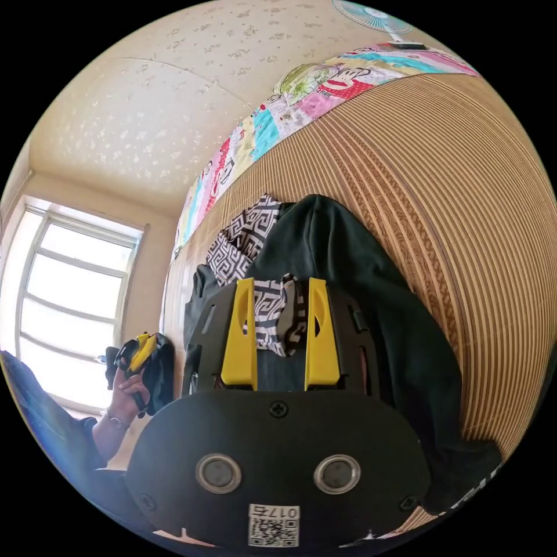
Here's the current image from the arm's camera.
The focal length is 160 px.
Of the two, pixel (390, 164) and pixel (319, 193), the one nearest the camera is pixel (390, 164).
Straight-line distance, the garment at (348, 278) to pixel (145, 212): one hundred sixty-nine centimetres.
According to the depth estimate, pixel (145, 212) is one hundred nine centimetres from the camera.
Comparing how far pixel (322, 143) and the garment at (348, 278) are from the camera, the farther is pixel (322, 143).
